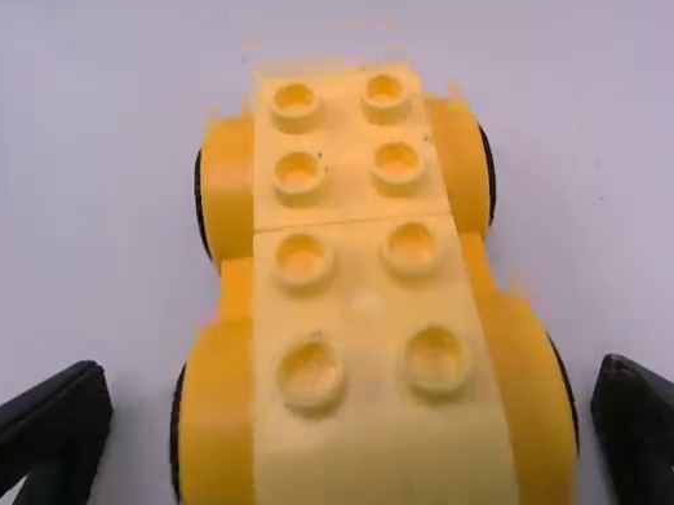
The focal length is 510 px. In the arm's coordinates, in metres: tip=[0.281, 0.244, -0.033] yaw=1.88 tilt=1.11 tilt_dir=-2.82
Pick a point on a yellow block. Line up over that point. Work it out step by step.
Yellow block: pixel (377, 408)
Spot straight below the gripper: (350, 386)
Error right in the picture ≈ 0.004 m
Error up in the picture ≈ -0.013 m
Picture right, in the arm's axes = (cos(yaw), sin(yaw)) = (cos(1.88), sin(1.88)) = (-0.304, 0.953)
Picture up, in the arm's axes = (-sin(yaw), cos(yaw)) = (-0.953, -0.304)
Move = error right × picture right + error up × picture up = 0.004 × (-0.304, 0.953) + (-0.013) × (-0.953, -0.304) = (0.011, 0.008) m
Target = tip + move = (0.281, 0.244) + (0.011, 0.008) = (0.292, 0.252) m
Distance to move = √(0.011² + 0.008²) = 0.014 m
Lined up already (within 0.02 m)? 0.014 < 0.02, so yes
